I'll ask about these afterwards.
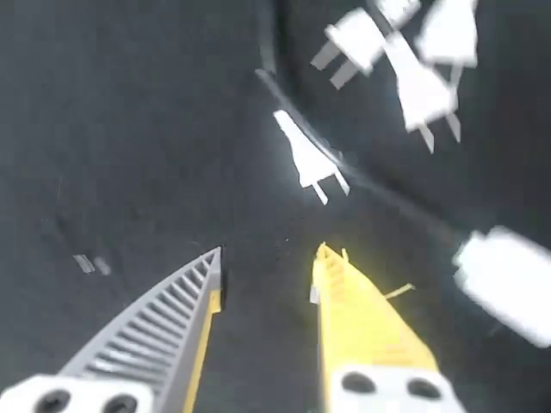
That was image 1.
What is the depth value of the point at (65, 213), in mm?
236
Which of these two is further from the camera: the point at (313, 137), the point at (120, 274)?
point at (120, 274)
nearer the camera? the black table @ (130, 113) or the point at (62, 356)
black table @ (130, 113)
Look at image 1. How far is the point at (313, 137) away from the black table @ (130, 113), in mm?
101
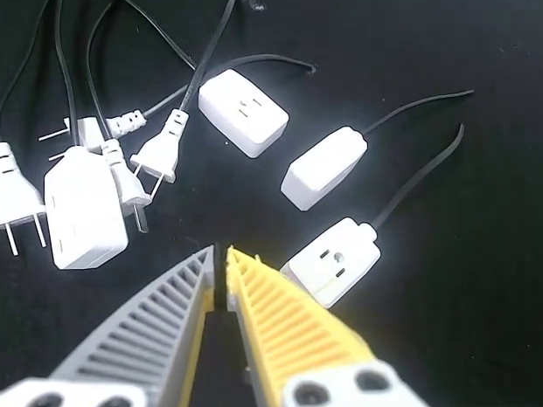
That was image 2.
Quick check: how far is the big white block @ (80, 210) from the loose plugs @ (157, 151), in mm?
52
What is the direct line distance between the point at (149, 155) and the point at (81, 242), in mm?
59
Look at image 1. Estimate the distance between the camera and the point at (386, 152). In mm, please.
187
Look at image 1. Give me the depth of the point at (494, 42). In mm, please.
170
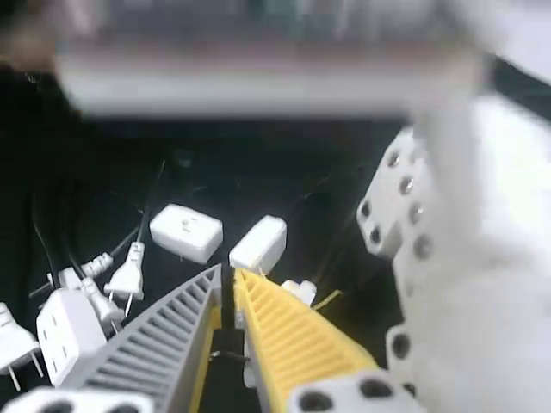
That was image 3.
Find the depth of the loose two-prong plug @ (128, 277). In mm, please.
257
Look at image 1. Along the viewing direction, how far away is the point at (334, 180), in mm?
195
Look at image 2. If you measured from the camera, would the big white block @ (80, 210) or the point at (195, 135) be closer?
big white block @ (80, 210)
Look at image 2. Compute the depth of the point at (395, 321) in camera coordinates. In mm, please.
215
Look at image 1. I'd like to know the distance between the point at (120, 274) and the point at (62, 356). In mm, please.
81
